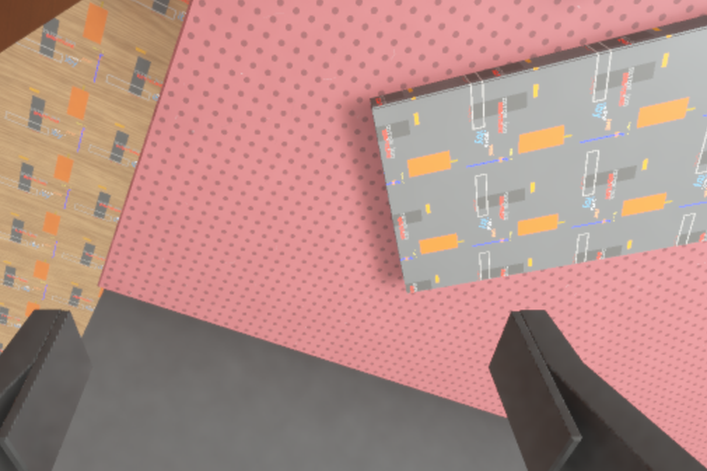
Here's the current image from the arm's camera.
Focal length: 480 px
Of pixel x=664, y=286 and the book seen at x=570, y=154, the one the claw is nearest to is the book seen at x=570, y=154.
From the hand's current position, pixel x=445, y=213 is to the right.
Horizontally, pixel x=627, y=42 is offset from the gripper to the right.
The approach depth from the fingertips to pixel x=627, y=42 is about 20 cm.
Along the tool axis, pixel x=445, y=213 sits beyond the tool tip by 20 cm.
